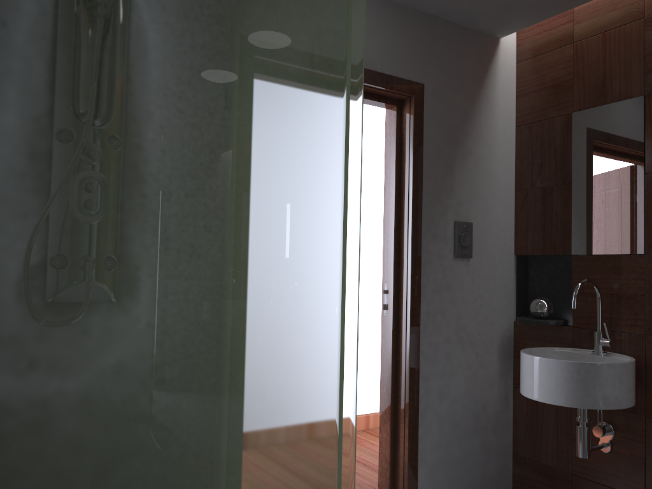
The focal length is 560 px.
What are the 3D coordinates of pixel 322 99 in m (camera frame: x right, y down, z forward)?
(-0.01, -0.33, 1.29)

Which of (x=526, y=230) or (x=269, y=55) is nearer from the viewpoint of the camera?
(x=269, y=55)

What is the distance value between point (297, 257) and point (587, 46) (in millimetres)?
1955

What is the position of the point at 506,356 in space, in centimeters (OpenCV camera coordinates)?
(87, 54, 271)

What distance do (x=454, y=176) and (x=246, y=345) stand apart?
1658mm

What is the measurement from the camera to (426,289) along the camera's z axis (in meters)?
2.45

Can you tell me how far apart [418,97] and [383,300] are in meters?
0.90

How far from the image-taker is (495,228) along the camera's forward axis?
269cm

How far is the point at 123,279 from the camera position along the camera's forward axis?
104 cm

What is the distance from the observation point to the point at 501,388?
8.82 feet

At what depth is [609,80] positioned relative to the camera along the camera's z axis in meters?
2.39

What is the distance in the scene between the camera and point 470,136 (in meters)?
2.61

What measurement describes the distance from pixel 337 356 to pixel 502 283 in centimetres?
164

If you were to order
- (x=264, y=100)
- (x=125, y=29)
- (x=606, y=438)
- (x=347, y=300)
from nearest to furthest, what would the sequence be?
(x=125, y=29) → (x=264, y=100) → (x=347, y=300) → (x=606, y=438)

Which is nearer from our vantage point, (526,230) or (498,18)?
(498,18)

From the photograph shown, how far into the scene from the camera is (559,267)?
8.78 ft

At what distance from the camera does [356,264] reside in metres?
1.33

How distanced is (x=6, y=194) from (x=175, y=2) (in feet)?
1.59

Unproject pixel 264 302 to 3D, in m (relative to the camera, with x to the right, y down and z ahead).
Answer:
(-0.13, 0.12, 1.19)

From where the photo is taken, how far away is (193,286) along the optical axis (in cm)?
111

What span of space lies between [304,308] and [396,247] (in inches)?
49.9

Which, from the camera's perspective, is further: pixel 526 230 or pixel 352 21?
pixel 526 230

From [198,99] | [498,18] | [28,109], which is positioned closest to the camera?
[28,109]
